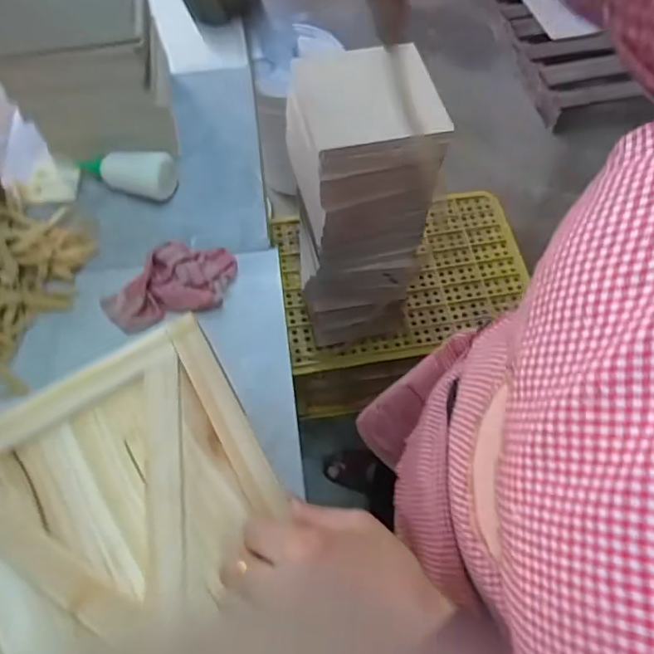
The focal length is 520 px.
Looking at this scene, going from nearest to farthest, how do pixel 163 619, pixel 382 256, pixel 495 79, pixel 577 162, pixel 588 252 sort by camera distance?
pixel 588 252
pixel 163 619
pixel 382 256
pixel 577 162
pixel 495 79

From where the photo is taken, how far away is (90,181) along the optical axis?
787 mm

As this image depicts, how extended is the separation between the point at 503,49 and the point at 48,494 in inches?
80.90

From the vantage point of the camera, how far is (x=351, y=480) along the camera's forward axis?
4.110ft

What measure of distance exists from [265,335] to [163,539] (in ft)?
1.20

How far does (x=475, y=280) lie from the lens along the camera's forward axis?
118.6 centimetres

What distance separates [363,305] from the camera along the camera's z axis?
97.5cm

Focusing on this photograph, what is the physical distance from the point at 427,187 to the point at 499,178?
1189 mm

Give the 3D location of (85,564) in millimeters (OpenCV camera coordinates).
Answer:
(-161, 159, 349)

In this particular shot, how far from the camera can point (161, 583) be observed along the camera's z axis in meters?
0.34

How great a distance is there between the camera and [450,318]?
1.14m

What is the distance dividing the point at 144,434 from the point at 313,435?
3.892ft

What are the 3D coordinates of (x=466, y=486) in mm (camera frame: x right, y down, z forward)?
(77, 88, 289)

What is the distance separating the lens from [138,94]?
0.74m

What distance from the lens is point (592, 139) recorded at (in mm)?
1731

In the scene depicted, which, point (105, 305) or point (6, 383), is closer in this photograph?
point (6, 383)

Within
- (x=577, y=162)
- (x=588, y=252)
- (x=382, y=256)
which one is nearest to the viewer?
(x=588, y=252)

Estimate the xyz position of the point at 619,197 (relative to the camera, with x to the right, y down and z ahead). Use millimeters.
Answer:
(102, -45, 182)

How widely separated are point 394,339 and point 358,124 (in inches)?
20.49

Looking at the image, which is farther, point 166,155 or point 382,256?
point 382,256

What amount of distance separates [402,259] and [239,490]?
59.8 centimetres

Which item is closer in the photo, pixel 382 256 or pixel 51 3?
pixel 51 3

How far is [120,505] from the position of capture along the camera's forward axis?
0.37 m
